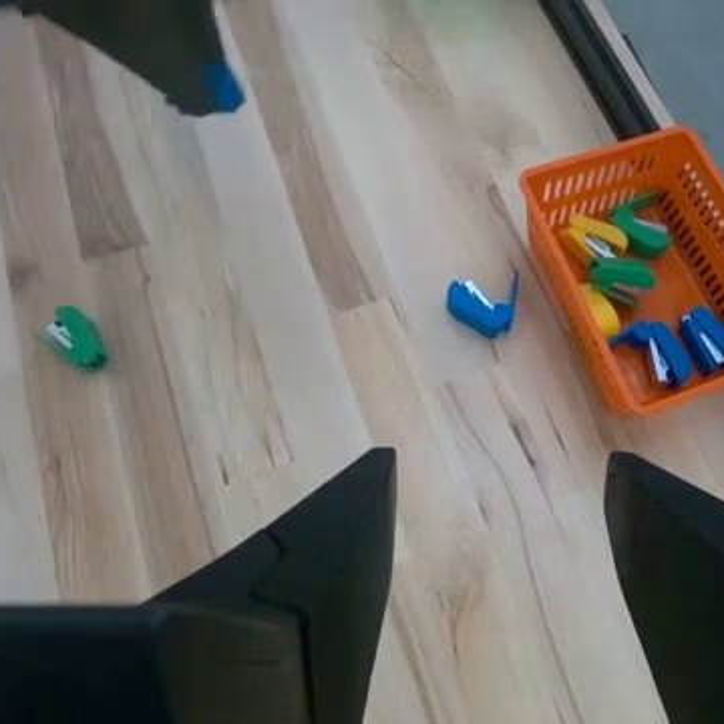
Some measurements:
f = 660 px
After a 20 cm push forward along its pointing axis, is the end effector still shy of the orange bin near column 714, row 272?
yes
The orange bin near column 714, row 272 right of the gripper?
yes
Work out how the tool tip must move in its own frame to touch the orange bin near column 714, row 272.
right 15.3 cm / down 3.0 cm / forward 29.1 cm
